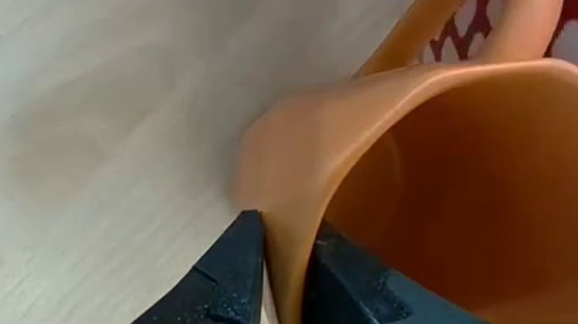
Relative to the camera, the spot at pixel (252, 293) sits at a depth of 0.07 m.
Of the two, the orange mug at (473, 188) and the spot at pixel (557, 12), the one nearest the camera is the spot at pixel (557, 12).
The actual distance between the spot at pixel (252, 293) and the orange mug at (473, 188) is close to 0.10 m.
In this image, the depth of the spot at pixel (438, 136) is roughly 0.15 m.
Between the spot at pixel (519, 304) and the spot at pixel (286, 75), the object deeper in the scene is the spot at pixel (286, 75).
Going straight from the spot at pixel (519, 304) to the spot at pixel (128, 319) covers 0.14 m.
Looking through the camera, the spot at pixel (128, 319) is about 0.18 m away.
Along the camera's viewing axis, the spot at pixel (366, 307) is 0.06 m out.
